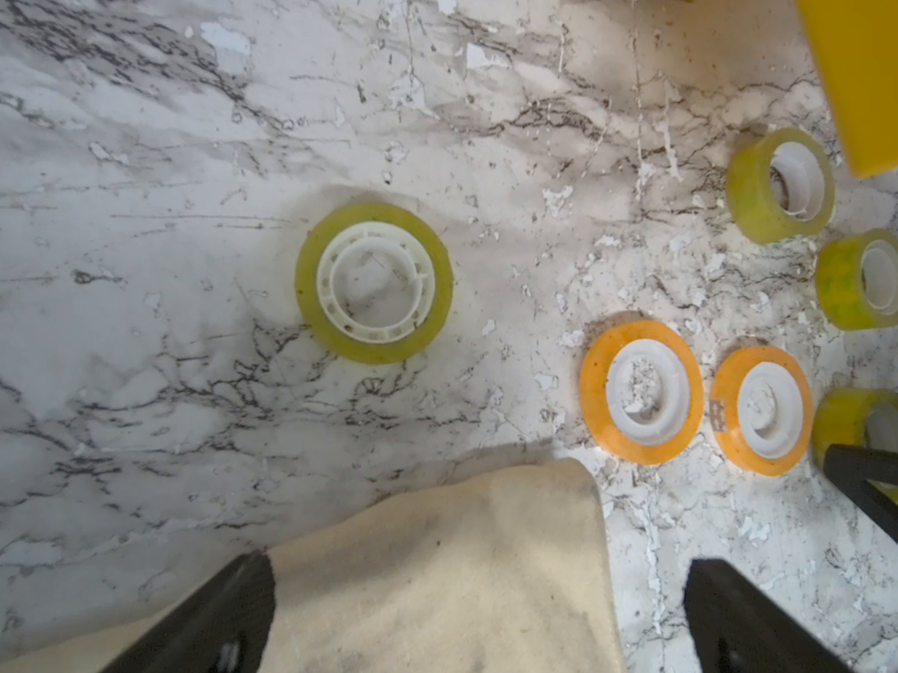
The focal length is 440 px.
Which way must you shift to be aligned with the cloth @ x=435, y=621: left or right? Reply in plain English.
Relative to the end effector, the cloth @ x=435, y=621 falls on the left.

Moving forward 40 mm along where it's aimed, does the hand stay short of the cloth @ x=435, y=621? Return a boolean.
False

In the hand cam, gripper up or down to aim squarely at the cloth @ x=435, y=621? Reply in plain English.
In the gripper's camera frame, the direction toward the cloth @ x=435, y=621 is down.

